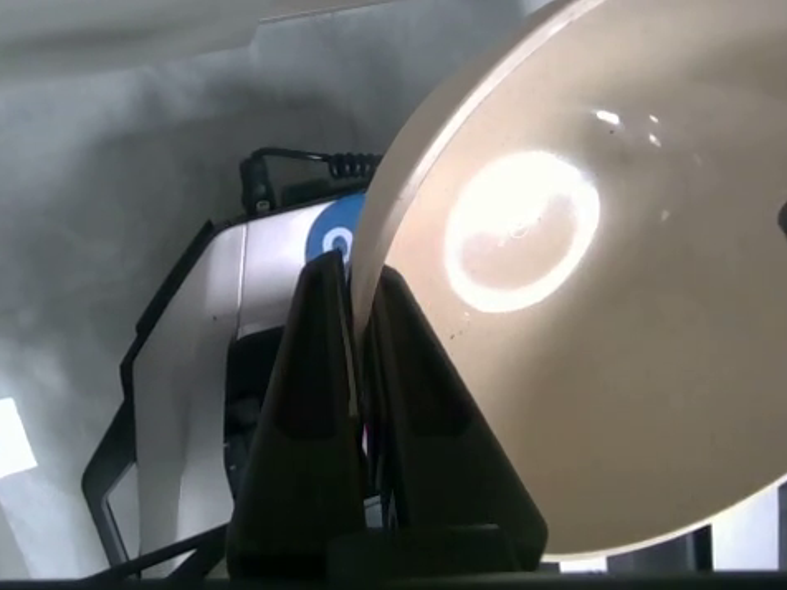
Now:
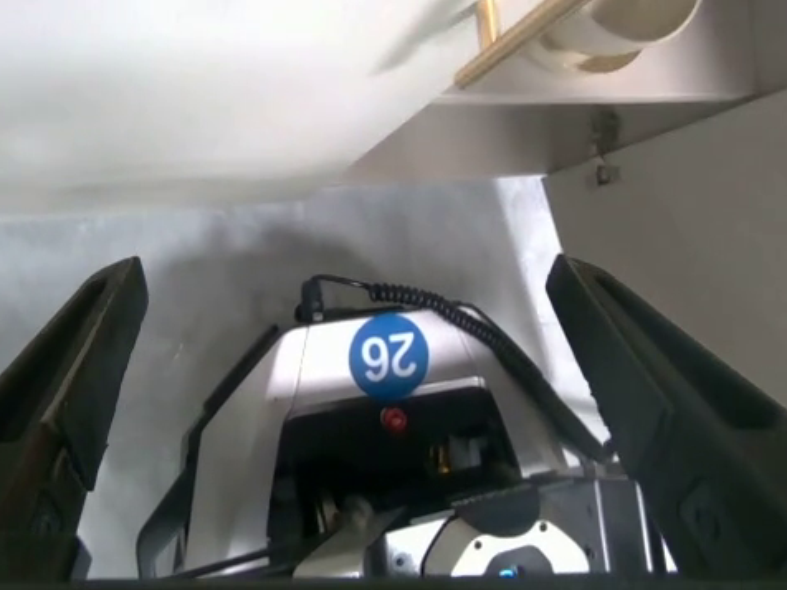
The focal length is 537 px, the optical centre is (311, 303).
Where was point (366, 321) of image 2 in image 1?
[325, 208]
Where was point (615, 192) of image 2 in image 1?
out of view
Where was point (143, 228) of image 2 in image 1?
[54, 104]
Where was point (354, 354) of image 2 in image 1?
[313, 251]
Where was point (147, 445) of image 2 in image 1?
[113, 355]
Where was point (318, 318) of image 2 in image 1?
[263, 208]
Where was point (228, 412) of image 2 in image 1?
[163, 335]
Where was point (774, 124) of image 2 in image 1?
out of view
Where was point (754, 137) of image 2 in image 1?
out of view
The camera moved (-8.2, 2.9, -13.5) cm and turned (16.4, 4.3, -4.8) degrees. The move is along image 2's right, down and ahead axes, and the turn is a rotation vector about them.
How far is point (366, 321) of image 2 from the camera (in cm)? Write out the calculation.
Match in image 1: (325, 208)
Lens distortion: small
Corrected for the turn = (325, 208) rotated by (-16.4, -4.3, 4.8) degrees = (286, 363)
Shift in x = 286 - 366 = -80 px
Pixels from centre = 286 - 311 = -25 px
Depth = (focal length * move right - pixels from centre * move ahead) / shift = (537 * (-8.2) - (-25) * (-13.5)) / (-80) = (-4403.4 - 337.5) / (-80) = -4740.9 / (-80) = 59.3 cm
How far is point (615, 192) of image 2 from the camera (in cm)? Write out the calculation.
Match in image 1: out of view, so can't triangulate
Depth by eye ≈ 68.8 cm
